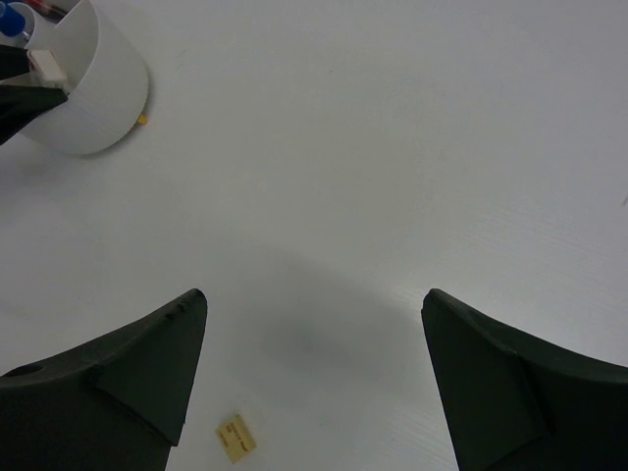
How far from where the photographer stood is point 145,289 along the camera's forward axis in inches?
15.18

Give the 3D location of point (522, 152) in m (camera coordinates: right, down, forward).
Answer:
(0.182, -0.077, 0.343)

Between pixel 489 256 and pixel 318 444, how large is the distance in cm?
21.6

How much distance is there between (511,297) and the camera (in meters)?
0.319

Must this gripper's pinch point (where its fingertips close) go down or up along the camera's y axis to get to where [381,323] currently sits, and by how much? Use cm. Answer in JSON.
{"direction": "down", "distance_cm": 5.1}

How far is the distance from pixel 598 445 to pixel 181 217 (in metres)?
0.388

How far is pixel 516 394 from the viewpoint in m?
0.079

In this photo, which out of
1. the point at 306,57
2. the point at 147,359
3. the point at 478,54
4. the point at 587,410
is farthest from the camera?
the point at 306,57

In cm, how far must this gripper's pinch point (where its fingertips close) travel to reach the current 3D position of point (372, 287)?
20.2

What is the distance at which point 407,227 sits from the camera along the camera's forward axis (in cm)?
34.8

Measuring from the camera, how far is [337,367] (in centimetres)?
33.4

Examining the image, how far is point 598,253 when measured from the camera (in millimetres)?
313

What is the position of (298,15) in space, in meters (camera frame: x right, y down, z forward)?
(-0.022, -0.246, 0.422)

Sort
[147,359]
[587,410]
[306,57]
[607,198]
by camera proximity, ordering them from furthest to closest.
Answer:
[306,57]
[607,198]
[147,359]
[587,410]

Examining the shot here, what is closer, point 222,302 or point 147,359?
point 147,359

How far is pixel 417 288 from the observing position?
0.335 m

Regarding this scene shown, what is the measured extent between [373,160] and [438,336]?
26.2 cm

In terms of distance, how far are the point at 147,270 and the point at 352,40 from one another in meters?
0.318

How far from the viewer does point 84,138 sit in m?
0.387

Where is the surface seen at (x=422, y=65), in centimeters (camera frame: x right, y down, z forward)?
(10.3, -17.1, 38.0)

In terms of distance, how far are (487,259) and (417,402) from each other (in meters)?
0.134

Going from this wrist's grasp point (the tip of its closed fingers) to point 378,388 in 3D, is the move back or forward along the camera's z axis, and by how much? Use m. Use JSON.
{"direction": "forward", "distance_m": 0.176}

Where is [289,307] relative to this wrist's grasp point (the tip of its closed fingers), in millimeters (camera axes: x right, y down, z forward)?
(-24, 40, 205)

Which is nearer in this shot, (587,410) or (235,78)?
(587,410)

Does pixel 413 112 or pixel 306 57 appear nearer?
pixel 413 112

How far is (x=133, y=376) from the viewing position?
0.090 metres

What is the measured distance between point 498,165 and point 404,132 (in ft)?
0.296
